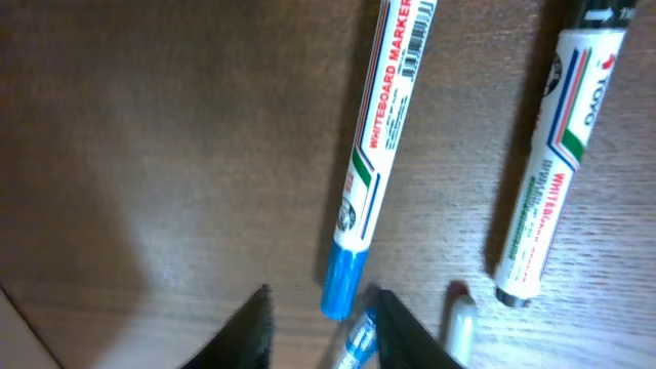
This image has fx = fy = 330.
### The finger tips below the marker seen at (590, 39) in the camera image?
yes

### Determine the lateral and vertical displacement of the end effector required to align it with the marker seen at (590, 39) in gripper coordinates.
right: 0.074 meters and up: 0.069 meters

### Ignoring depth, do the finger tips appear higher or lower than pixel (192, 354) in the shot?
higher

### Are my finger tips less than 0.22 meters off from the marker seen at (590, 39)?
yes

